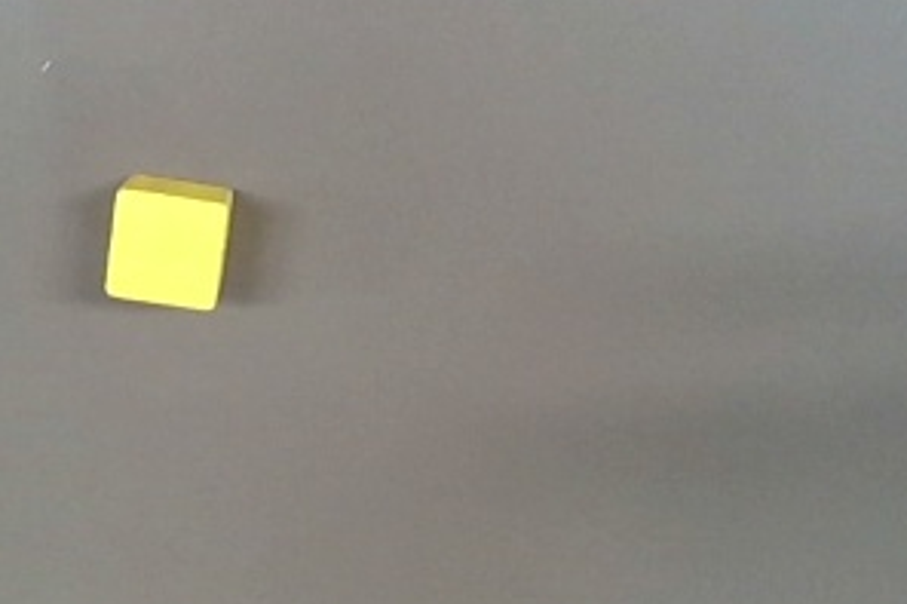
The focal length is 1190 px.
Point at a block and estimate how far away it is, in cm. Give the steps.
Position in the image: (173, 222)
Opposite edges: (160, 305), (176, 183)
Apparent size = √((176 - 160)² + (305 - 183)²) = 123 px
Actual size ≈ 5.5 cm
Distance = focal length × actual size / apparent size = 1190 × 5.5 / 123 = 53.2 cm
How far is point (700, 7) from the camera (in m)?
0.55
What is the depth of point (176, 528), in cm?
60.4
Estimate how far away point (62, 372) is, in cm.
58.7
